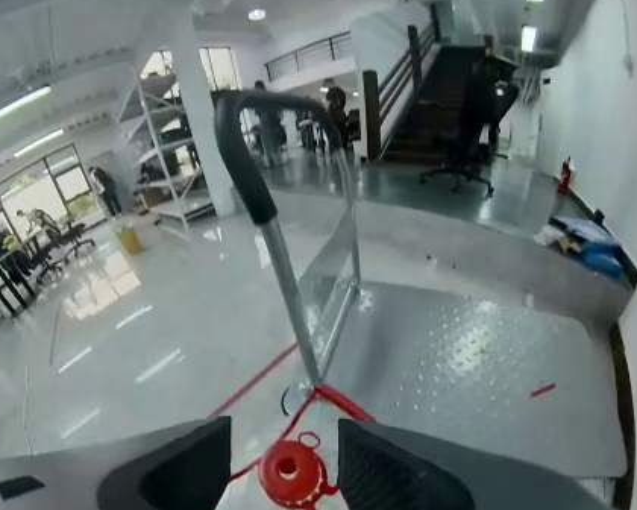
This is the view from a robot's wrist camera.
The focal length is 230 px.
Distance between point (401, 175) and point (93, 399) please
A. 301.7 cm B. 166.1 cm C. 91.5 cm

A.

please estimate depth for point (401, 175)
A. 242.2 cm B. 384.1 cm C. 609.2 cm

A.

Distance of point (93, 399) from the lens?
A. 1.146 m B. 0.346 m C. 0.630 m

C.

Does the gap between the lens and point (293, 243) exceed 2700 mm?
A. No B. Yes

A.

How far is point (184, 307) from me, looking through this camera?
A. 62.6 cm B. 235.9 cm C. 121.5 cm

C.

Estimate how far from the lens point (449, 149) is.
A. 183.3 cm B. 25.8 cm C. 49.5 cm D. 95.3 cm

A.

